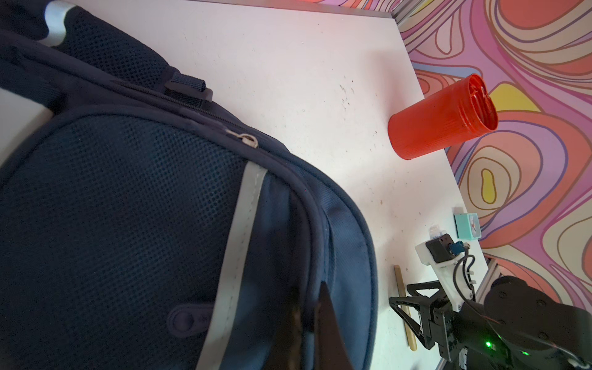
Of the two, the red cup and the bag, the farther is the red cup.
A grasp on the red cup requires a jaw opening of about 3.8 inches.
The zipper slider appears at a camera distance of 4.3 inches.
